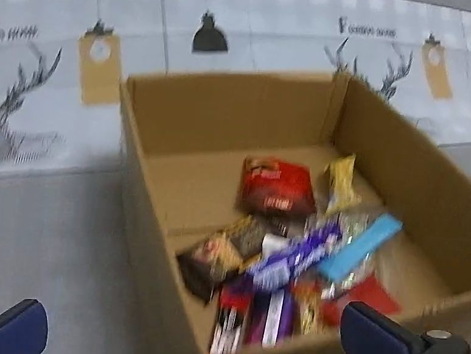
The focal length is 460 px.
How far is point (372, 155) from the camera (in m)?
0.503
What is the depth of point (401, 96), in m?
0.748
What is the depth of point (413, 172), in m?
0.435
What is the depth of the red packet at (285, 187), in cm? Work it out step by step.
Actual size: about 8.0 cm
Opposite edges: (240, 186), (312, 189)
Size in the image = sqrt((312 - 240)^2 + (189 - 186)^2) = 72 px
Depth = focal length * actual size / size in the image = 460 * 8.0 / 72 = 51.1 cm
